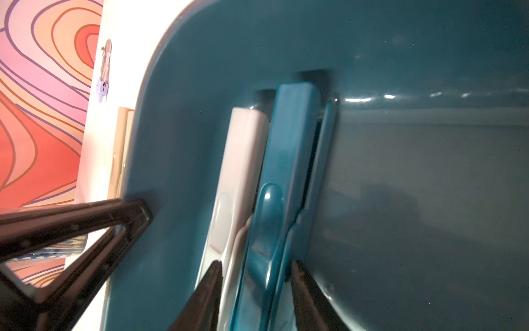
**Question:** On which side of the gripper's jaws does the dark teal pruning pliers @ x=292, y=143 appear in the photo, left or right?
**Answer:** right

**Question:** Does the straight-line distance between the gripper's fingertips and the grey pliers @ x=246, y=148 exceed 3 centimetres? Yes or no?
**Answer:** yes

